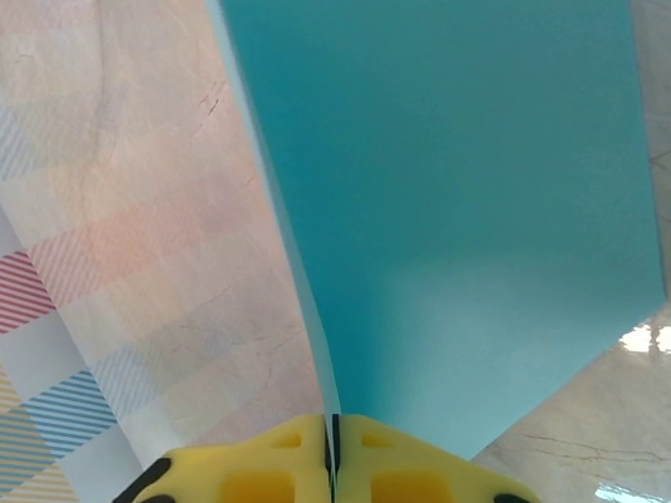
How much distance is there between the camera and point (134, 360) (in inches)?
15.77

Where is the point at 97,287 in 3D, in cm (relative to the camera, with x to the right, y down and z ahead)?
(-19.1, 2.9, 38.8)

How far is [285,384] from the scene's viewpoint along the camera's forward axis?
0.216m

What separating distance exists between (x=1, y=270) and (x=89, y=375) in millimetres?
173

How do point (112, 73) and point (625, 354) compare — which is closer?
point (625, 354)

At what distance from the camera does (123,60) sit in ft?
0.645

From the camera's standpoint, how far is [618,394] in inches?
4.07

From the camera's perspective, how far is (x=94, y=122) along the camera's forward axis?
0.806ft

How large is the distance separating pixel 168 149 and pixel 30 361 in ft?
1.779

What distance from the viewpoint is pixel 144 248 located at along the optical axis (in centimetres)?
27.1

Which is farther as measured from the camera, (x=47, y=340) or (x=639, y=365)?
(x=47, y=340)

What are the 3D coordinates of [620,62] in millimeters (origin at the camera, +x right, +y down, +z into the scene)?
(45, -30, 78)

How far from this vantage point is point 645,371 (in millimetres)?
97

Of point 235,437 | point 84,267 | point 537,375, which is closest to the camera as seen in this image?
point 537,375

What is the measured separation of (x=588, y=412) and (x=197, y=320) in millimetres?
198

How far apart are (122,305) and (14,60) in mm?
172

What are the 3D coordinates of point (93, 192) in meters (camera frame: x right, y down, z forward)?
(-0.146, -0.036, 0.293)

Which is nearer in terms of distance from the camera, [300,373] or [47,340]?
[300,373]

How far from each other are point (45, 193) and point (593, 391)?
397 mm

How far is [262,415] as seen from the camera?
250mm

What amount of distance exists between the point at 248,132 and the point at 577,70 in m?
0.102

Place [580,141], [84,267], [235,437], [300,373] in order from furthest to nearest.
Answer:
[84,267]
[235,437]
[300,373]
[580,141]

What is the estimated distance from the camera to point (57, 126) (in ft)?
0.955
